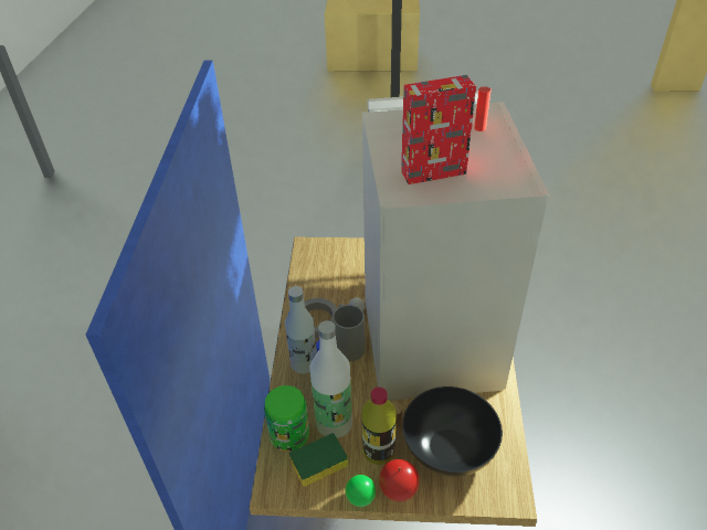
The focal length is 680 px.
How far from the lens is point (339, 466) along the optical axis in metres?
1.324

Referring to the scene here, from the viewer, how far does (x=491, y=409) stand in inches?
53.06

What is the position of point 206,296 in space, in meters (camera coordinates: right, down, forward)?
(-0.321, 0.068, 1.475)

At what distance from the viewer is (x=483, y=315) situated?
50.64 inches

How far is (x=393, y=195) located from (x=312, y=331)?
439 mm

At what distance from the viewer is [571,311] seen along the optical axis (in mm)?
2523

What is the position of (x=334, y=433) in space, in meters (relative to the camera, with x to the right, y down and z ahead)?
(-0.039, 0.340, 1.372)

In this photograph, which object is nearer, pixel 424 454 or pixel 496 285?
pixel 496 285

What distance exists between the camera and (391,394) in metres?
1.436

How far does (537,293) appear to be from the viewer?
8.514 feet

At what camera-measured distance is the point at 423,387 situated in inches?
56.19

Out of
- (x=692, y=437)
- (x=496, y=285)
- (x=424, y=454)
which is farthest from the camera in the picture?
(x=692, y=437)

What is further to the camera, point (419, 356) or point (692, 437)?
point (692, 437)

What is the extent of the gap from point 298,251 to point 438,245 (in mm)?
704

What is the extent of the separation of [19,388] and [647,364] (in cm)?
215.7

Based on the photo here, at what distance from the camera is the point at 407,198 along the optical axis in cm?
110.3

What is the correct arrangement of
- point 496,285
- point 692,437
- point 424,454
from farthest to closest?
point 692,437 > point 424,454 > point 496,285

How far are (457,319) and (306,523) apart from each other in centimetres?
98.6

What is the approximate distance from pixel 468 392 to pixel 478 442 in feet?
0.323

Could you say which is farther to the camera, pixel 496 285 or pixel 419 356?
pixel 419 356

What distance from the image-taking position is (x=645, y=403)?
7.315 feet

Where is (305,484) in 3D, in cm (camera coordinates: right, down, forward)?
(-9.2, 42.0, 130.4)

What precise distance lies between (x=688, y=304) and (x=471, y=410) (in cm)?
153.0
